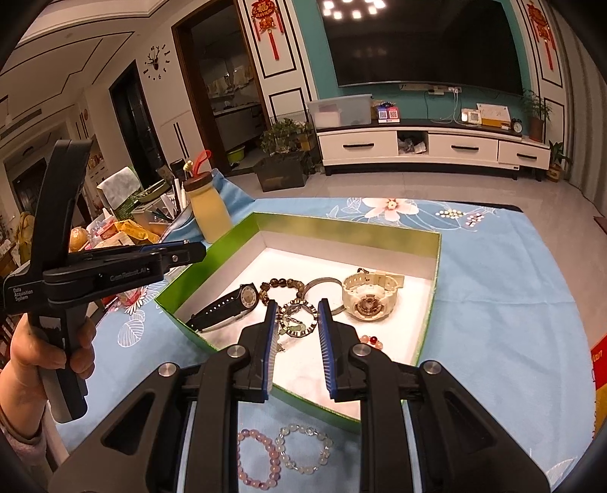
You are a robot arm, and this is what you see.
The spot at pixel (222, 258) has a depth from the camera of 0.32 metres.
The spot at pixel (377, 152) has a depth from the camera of 1.58 metres.
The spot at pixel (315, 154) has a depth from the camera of 1.91 metres.
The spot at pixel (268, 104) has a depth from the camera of 1.86 metres.
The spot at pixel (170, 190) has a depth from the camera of 0.56 metres.
